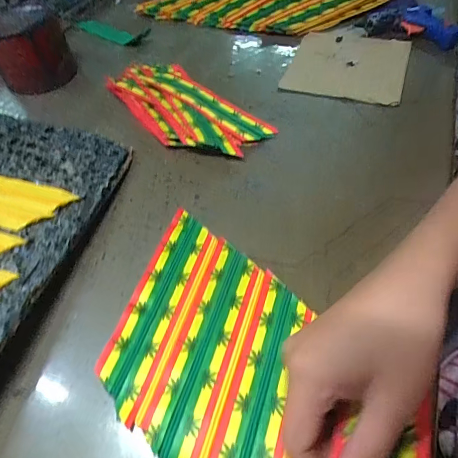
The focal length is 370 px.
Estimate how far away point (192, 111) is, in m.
0.45
